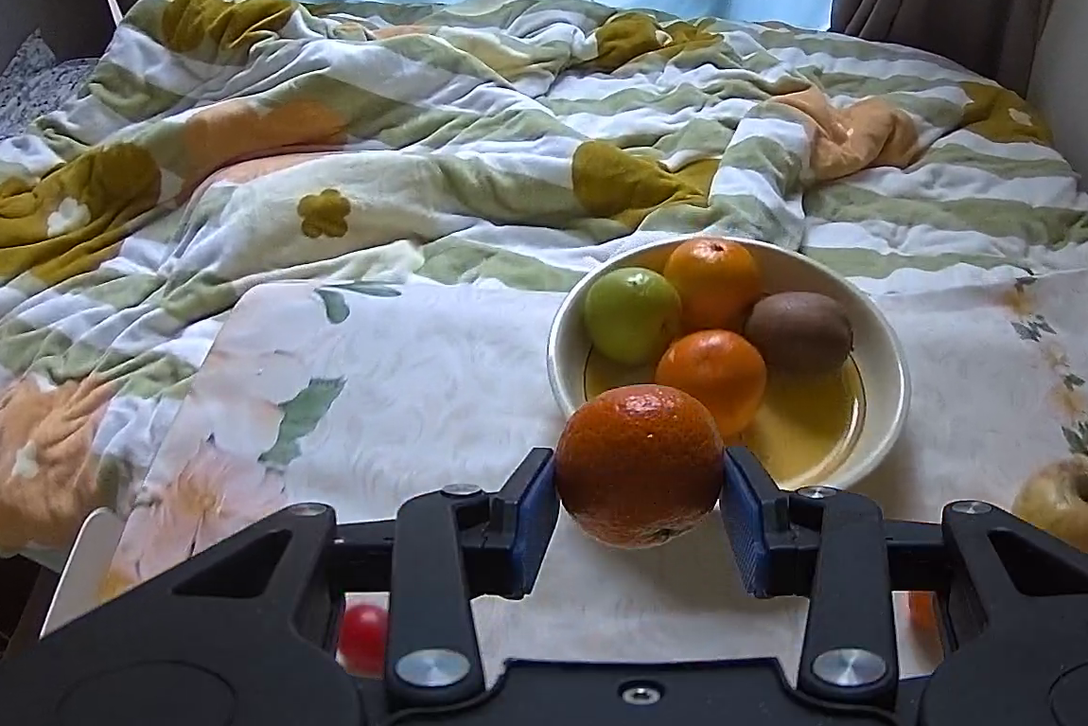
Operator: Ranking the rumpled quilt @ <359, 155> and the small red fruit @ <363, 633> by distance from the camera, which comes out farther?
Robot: The rumpled quilt
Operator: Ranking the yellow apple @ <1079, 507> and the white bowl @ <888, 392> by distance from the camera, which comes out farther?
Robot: The white bowl
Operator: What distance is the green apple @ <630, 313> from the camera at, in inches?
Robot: 14.6 inches
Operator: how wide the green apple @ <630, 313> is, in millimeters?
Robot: 53 millimeters
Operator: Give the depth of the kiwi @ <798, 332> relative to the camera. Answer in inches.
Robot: 14.8 inches
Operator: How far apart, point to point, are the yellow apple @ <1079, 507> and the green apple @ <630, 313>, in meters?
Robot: 0.248 meters
